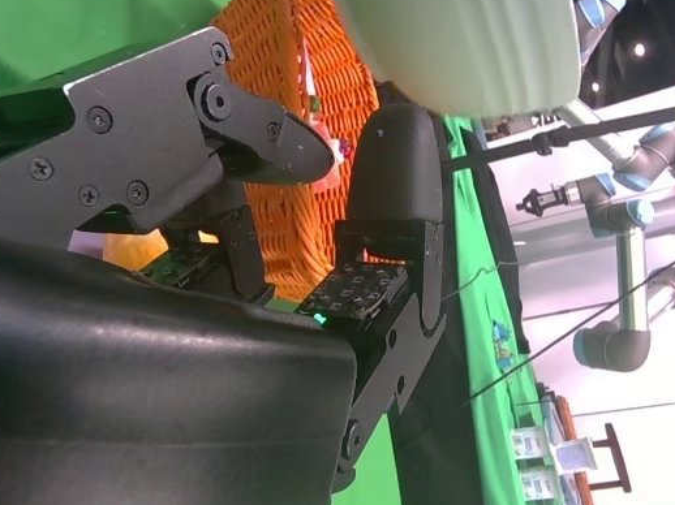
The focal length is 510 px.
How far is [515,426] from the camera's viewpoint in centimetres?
88.8

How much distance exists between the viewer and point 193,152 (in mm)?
86

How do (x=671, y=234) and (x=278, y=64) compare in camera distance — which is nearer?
(x=278, y=64)

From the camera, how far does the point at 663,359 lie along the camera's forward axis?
5.679 ft

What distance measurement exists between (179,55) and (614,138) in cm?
175.5

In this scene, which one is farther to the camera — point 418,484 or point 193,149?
point 418,484

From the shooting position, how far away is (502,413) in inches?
32.17

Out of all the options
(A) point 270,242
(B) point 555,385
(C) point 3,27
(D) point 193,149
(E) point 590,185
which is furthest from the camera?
(B) point 555,385

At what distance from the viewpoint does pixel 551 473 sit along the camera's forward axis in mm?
782

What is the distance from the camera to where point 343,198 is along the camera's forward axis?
460 millimetres

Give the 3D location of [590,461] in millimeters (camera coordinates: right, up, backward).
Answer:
(386, -319, -765)

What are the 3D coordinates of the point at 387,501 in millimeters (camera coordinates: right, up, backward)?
(49, -241, -499)

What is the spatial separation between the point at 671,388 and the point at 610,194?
0.82m

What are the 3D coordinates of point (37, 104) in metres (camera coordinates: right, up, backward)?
(-0.042, 0.021, -0.071)

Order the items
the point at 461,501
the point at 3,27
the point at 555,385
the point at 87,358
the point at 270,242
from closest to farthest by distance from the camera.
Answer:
the point at 87,358 → the point at 3,27 → the point at 270,242 → the point at 461,501 → the point at 555,385

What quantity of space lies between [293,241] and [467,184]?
0.78 m

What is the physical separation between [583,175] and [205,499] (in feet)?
6.89

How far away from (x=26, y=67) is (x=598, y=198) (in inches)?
57.31

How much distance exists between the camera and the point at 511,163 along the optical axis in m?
2.02

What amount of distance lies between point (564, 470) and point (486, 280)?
347 mm

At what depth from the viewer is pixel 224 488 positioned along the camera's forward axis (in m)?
0.07

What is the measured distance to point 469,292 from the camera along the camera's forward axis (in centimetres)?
86.3

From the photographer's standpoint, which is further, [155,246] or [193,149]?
[155,246]
